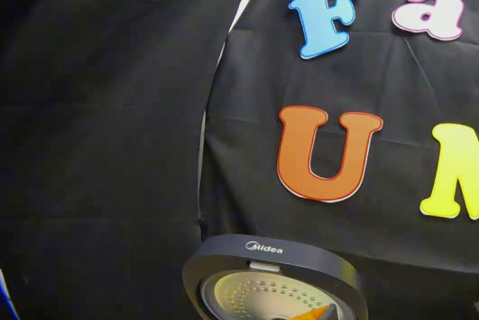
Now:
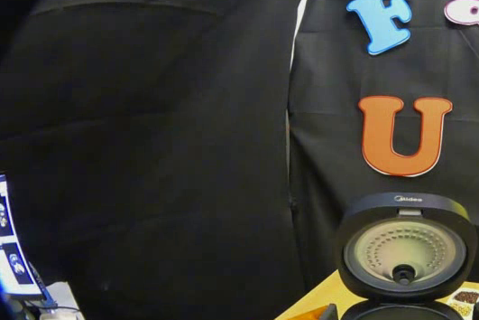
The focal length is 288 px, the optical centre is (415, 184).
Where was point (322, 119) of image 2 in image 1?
[239, 127]
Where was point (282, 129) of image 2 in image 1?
[197, 134]
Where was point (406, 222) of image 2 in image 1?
[261, 276]
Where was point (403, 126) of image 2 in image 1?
[325, 143]
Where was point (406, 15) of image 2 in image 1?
[349, 17]
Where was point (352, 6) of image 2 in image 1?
[294, 4]
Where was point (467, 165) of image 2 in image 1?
[393, 195]
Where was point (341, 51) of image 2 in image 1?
[273, 52]
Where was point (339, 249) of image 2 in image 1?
[194, 294]
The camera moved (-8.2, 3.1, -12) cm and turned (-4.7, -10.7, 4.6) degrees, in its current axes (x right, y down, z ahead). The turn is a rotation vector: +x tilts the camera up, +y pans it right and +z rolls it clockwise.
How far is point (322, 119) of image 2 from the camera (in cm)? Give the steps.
In image 1: (239, 127)
Lens distortion: too large to triangulate
Depth ≈ 92.9 cm
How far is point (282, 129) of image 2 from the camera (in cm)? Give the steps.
In image 1: (197, 134)
Lens distortion: too large to triangulate
Depth ≈ 89.8 cm
